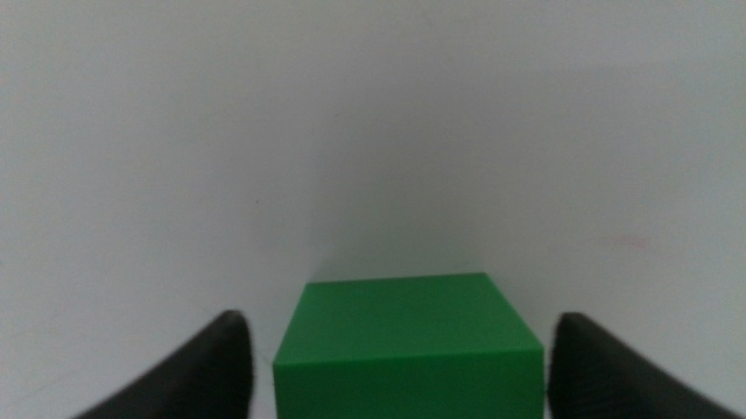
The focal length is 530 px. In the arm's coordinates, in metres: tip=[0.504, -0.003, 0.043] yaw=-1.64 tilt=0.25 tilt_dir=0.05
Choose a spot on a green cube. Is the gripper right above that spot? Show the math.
Green cube: at (413, 348)
Where the gripper would land: (402, 349)
Offset right in the image ≈ 0.002 m
Offset up in the image ≈ 0.004 m
Image right, in the arm's axes = (cos(yaw), sin(yaw)) = (cos(-1.64), sin(-1.64)) = (-0.069, -0.998)
Image up, in the arm's axes = (-sin(yaw), cos(yaw)) = (0.998, -0.069)
Move = offset right × image right + offset up × image up = 0.002 × (-0.069, -0.998) + 0.004 × (0.998, -0.069) = (0.004, -0.002) m
Goal = tip + move = (0.504, -0.003) + (0.004, -0.002) = (0.508, -0.005) m
Length of the move = √(0.004² + (-0.002)²) = 0.004 m
Lined up (within 0.02 m)? 0.004 < 0.02, so yes
